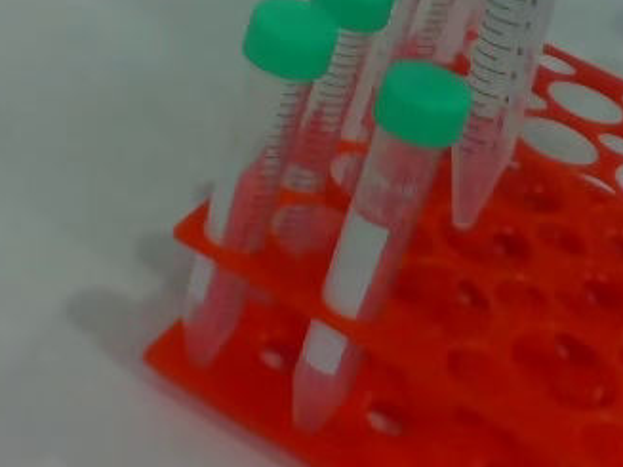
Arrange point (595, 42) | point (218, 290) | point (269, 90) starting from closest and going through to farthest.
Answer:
point (269, 90), point (218, 290), point (595, 42)

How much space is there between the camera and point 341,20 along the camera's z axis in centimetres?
28.9

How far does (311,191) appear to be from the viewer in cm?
32.6

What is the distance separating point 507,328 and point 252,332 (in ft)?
0.245

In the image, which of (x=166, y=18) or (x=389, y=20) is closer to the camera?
(x=389, y=20)

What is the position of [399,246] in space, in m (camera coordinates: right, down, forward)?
(0.021, 0.003, 0.276)

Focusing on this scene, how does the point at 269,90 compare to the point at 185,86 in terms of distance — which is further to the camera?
the point at 185,86

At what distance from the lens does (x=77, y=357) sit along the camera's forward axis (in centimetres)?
32.3

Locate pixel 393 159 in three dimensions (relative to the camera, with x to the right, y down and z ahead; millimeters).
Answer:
(18, -17, 261)

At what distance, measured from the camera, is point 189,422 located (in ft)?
1.039

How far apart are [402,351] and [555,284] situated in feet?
0.260

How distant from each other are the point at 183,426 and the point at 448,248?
9.1 cm

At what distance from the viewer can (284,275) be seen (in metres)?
0.291

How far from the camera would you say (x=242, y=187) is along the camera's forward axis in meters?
0.285

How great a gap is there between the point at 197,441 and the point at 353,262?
72 mm

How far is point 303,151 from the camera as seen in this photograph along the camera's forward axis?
12.45 inches

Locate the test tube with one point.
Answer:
(519, 21)

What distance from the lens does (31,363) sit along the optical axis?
317mm
